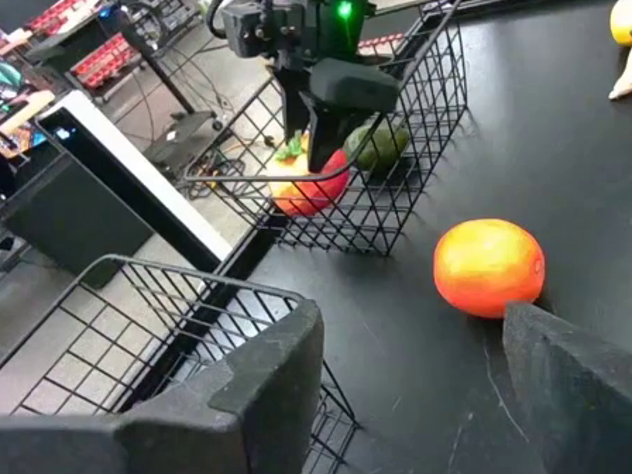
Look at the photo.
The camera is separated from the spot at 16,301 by 2.95 meters.
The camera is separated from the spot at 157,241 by 2.58 meters.
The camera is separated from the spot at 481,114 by 0.50 meters.
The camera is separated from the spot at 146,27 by 3.30 meters.
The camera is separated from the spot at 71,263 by 2.41 meters.
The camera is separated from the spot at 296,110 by 0.45 meters.
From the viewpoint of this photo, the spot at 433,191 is 0.46 meters away.
